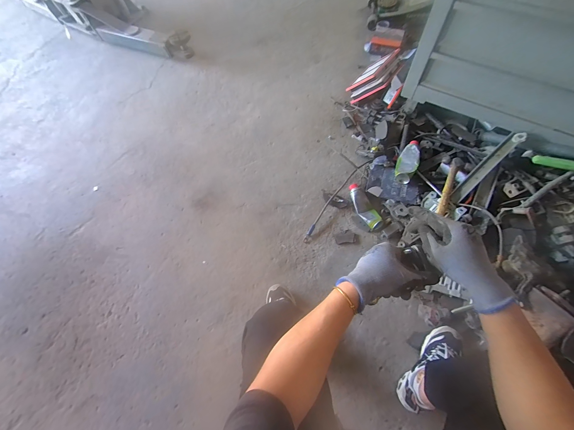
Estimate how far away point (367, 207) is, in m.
0.985
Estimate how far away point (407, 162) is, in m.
0.967
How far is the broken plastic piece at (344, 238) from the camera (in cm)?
98.5
